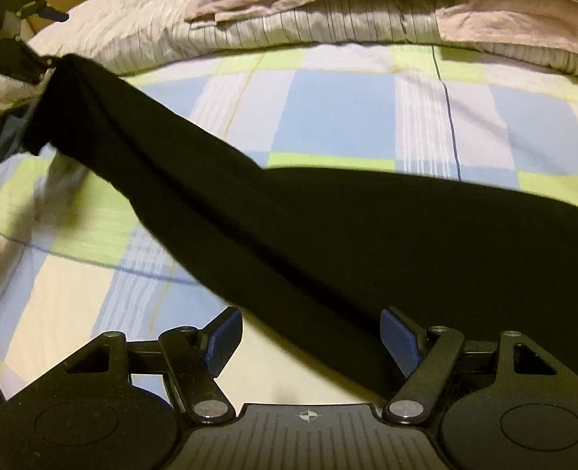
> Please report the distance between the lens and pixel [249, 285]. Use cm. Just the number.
27.2
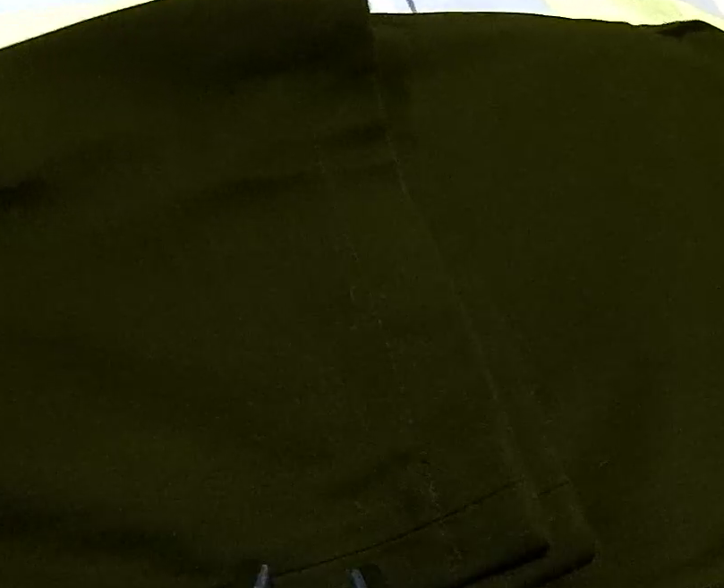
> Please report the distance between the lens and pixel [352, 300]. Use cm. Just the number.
14.6
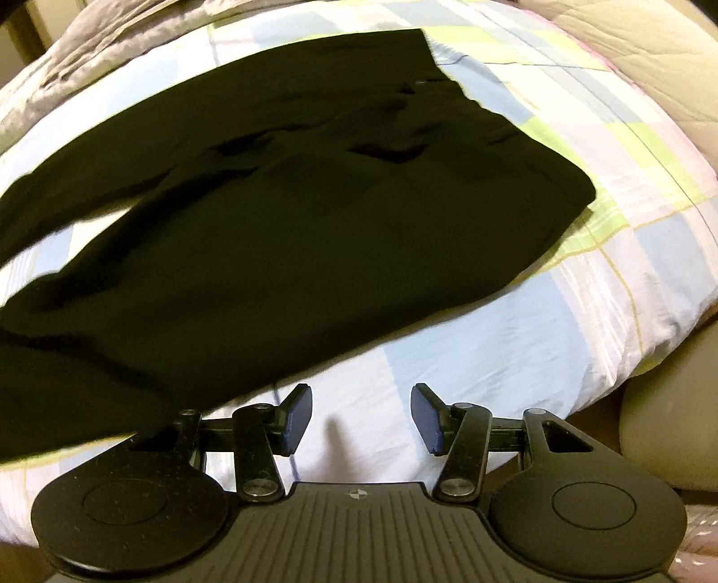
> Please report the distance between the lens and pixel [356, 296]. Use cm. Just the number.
20.6
